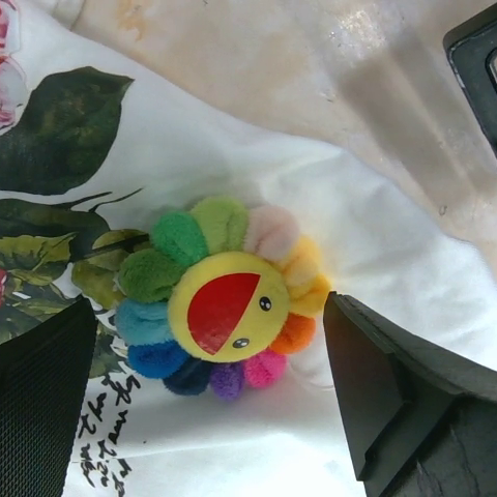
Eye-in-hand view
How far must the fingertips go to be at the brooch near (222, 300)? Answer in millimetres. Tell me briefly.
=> The separation between the fingertips and the brooch near (222, 300) measures 7 millimetres.
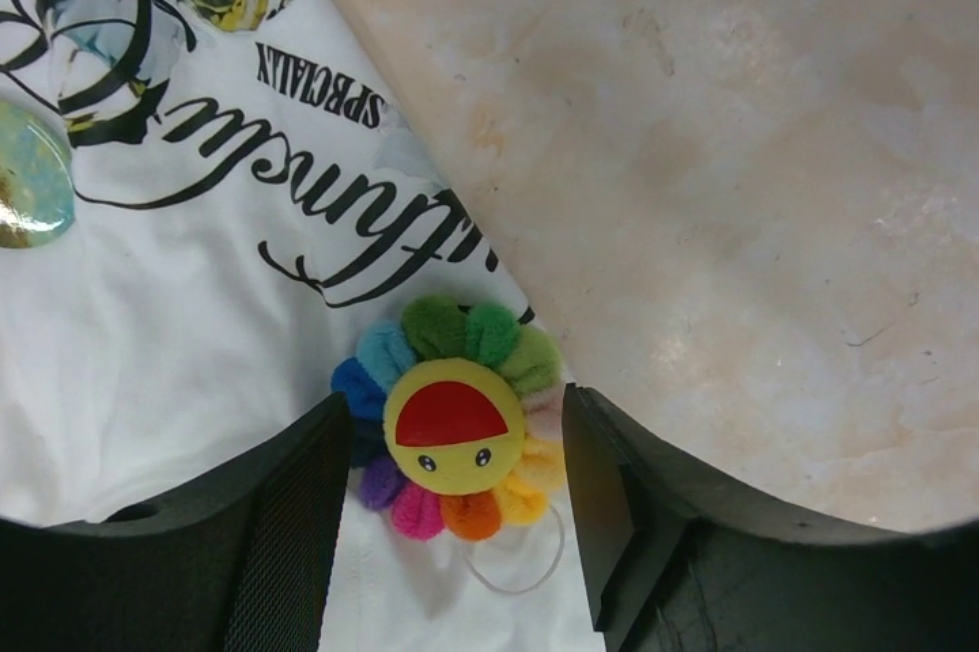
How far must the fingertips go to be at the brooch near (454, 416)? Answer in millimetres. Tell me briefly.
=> The separation between the fingertips and the brooch near (454, 416) measures 12 millimetres.
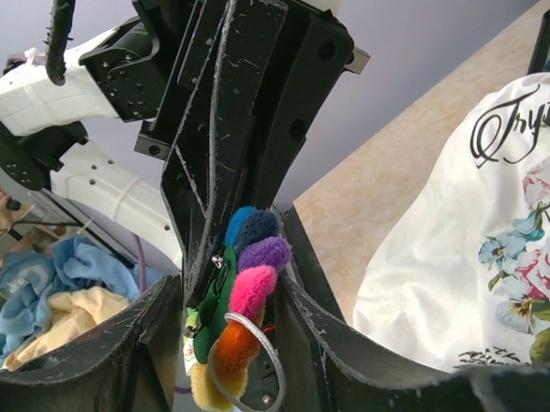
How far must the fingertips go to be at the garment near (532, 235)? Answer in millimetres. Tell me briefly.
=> The separation between the fingertips and the garment near (532, 235) measures 313 millimetres.
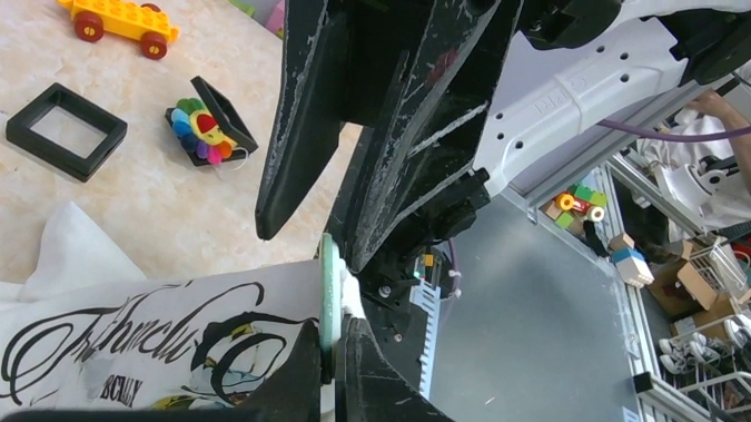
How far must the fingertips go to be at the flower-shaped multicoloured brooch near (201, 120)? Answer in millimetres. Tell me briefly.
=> The separation between the fingertips and the flower-shaped multicoloured brooch near (201, 120) measures 396 millimetres.
